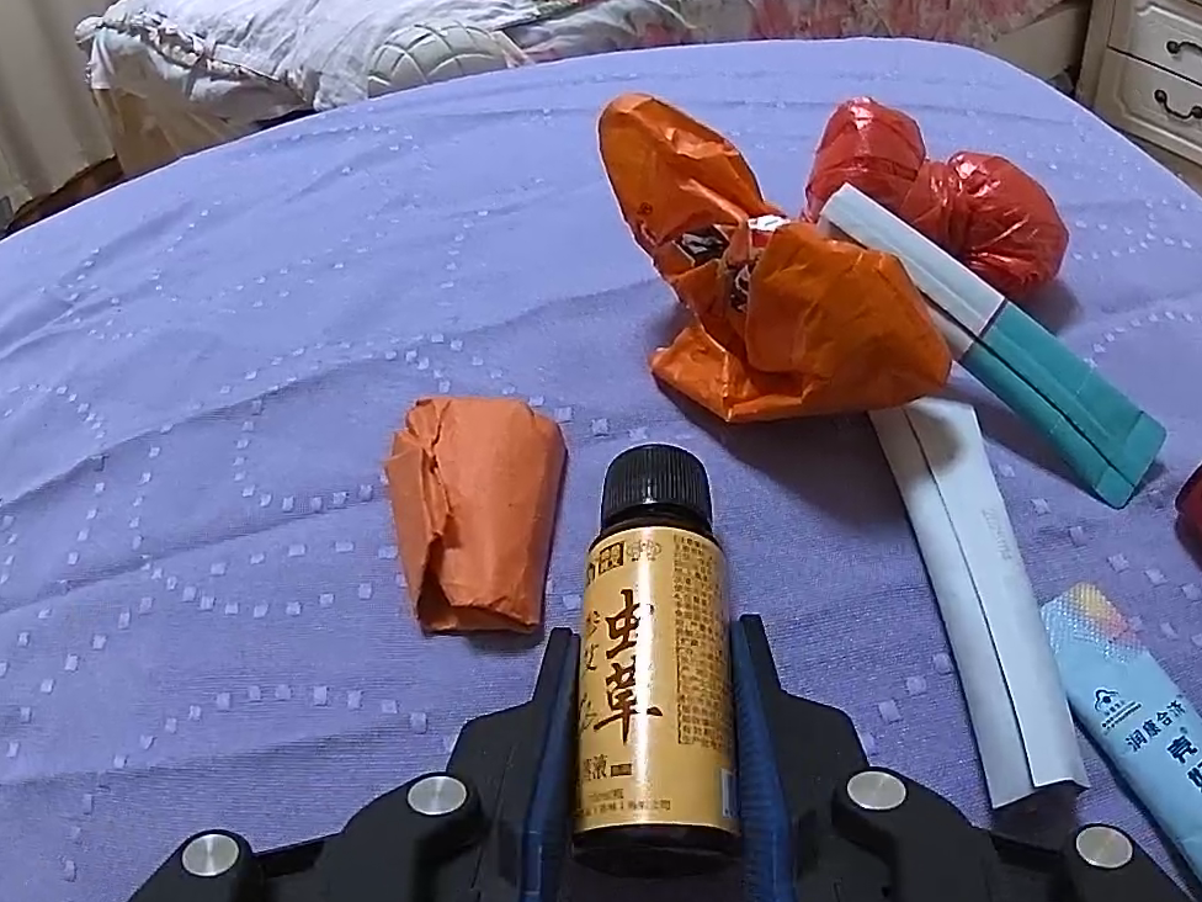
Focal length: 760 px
[request] If a flash went off at the camera, which object would its light reach last, the folded orange wrapper or the light blue sachet near (1186, 783)?
1) the light blue sachet
2) the folded orange wrapper
[reply] 2
[request] Hit the red bag near (952, 203) from its left side, as seen in the image: would it move toward the picture's middle?
1) yes
2) no
[reply] 2
[request] To set a cup at the far right of the pair in the image, next to which object should it go, the white tube or the gold bottle near (653, 696)?
1) the white tube
2) the gold bottle
[reply] 1
[request] Is the teal-and-white box near (1014, 339) closest to the left or right edge of the photo?
1) right
2) left
[reply] 1
[request] Which sits closer to the frame's right border: the white tube or the folded orange wrapper?
1) the folded orange wrapper
2) the white tube
[reply] 2
[request] If the image is revealed gradually from the bottom up, which of the folded orange wrapper or the gold bottle near (653, 696) appears first?
1) the gold bottle
2) the folded orange wrapper
[reply] 1
